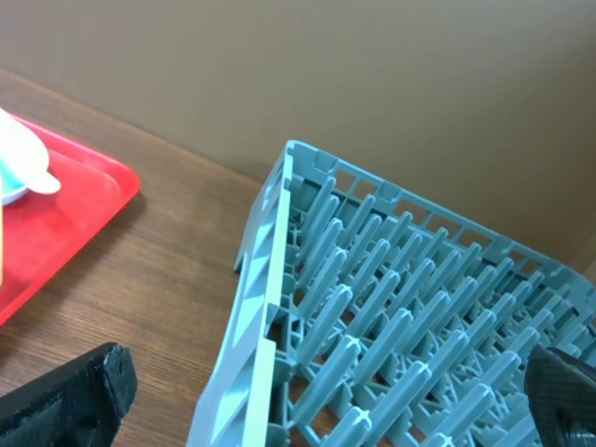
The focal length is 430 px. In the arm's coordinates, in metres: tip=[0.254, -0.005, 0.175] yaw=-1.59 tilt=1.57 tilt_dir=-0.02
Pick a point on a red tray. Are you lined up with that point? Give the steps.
Red tray: pixel (53, 223)
Spot straight below the gripper: below the image
Error right in the image ~ -0.171 m
Error up in the image ~ 0.245 m
Image right, in the arm's axes = (cos(yaw), sin(yaw)) = (cos(-1.59), sin(-1.59)) = (-0.019, -1.000)
Image up, in the arm's axes = (-sin(yaw), cos(yaw)) = (1.000, -0.019)
Move = error right * image right + error up * image up = -0.171 * (-0.019, -1.000) + 0.245 * (1.000, -0.019) = (0.248, 0.166) m
Goal = tip + move = (0.254, -0.005) + (0.248, 0.166) = (0.502, 0.161) m
Distance to move = sqrt(0.248**2 + 0.166**2) = 0.298 m
Lined up (within 0.02 m)? 0.298 >= 0.02, so no
